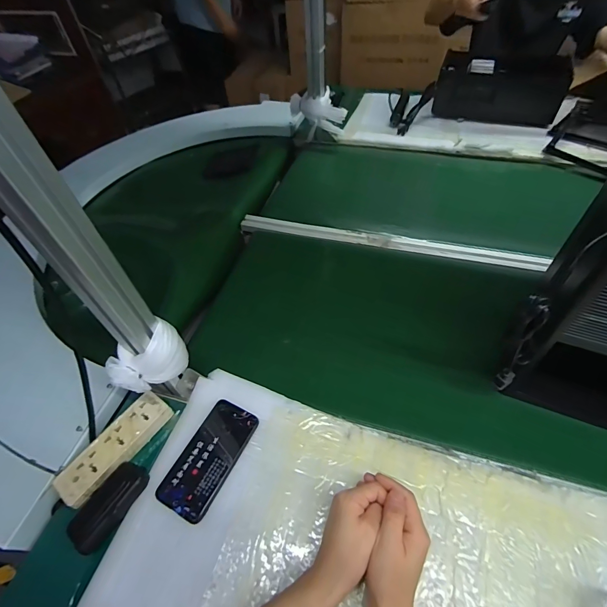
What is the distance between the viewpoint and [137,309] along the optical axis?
430 mm

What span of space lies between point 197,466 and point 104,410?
0.621 ft

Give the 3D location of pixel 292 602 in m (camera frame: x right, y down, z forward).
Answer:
(-0.012, 0.310, 0.363)

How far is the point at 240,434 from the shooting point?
52.0cm

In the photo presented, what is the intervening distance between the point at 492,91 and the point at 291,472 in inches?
47.89

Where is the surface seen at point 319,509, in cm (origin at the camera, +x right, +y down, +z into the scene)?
(2.1, 27.2, 46.2)

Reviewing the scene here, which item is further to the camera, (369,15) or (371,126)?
(369,15)

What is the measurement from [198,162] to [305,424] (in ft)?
3.001

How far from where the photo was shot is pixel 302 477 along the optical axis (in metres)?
0.487

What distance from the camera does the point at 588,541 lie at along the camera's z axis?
16.69 inches

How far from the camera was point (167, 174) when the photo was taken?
1.078 metres

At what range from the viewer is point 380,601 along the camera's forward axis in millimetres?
354

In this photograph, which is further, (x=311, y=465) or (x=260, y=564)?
(x=311, y=465)

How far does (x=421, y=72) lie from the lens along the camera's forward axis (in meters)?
2.010

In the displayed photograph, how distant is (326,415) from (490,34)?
1.455 m

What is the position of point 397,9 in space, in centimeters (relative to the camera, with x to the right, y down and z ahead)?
(49.2, -153.5, 183.1)

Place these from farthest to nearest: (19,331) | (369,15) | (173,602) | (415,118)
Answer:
(369,15)
(415,118)
(19,331)
(173,602)

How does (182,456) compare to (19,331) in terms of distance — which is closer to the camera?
(182,456)

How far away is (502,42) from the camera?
123.2 cm

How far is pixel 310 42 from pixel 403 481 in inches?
40.55

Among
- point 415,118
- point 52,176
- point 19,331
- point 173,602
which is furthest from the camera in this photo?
point 415,118

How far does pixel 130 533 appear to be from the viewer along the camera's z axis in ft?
1.501

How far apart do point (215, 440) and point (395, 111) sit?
1102mm
